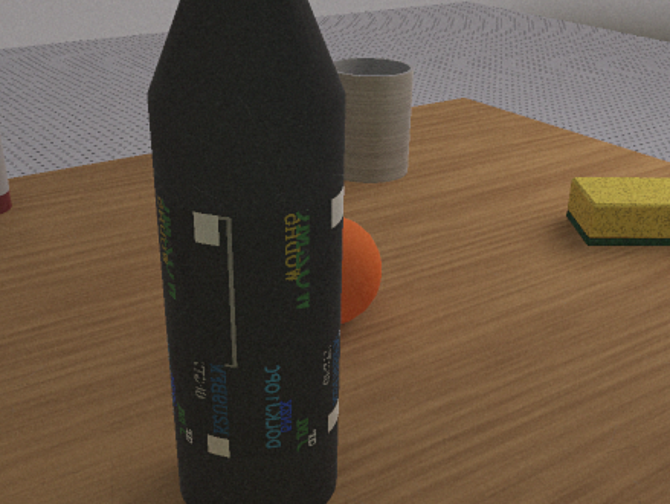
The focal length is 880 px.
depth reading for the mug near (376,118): 79.1cm.
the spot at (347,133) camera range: 80.2cm.
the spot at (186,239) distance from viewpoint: 33.7cm.
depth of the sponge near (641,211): 67.9cm.
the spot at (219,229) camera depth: 33.0cm.
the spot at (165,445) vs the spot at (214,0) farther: The spot at (165,445).
